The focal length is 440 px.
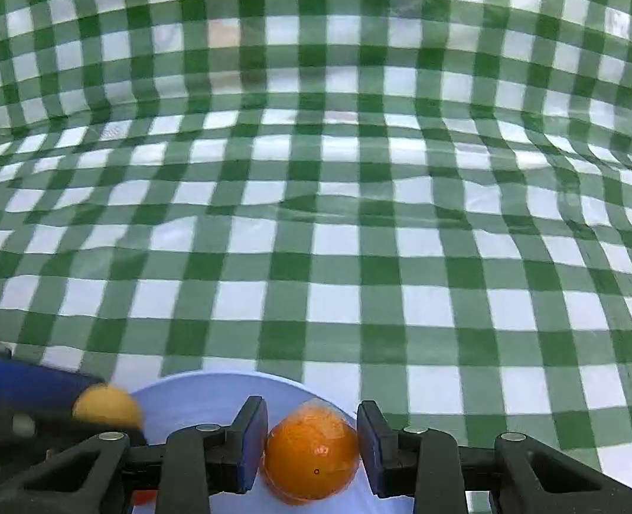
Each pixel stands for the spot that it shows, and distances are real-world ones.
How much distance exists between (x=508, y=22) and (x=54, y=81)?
55.6 centimetres

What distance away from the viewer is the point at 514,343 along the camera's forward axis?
299 millimetres

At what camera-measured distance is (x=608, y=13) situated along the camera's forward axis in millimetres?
377

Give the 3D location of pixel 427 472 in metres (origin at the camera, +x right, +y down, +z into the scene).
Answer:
(0.021, 0.040, 0.071)

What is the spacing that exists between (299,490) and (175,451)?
0.172 feet

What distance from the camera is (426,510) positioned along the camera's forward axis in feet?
0.193

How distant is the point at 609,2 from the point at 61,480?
62.1 cm

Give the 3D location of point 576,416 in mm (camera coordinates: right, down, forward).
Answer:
(188, 110, 254)

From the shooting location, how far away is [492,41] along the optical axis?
42.6cm

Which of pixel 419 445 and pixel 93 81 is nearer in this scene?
pixel 419 445

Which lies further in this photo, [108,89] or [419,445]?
[108,89]

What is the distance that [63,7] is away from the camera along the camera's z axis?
403 mm

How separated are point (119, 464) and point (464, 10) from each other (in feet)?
1.665

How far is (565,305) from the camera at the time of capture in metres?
0.324

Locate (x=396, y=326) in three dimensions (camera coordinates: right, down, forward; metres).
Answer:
(0.059, 0.050, 0.312)

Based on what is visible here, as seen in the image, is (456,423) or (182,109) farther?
(182,109)

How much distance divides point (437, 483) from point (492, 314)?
0.278 metres

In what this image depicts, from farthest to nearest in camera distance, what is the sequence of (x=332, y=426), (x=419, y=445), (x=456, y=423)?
(x=456, y=423) → (x=332, y=426) → (x=419, y=445)

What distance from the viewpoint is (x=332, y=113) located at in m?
0.491

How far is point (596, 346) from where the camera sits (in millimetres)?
294

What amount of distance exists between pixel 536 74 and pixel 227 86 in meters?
0.366

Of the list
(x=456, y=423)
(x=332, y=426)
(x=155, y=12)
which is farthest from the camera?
(x=155, y=12)

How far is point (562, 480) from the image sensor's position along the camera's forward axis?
0.216ft
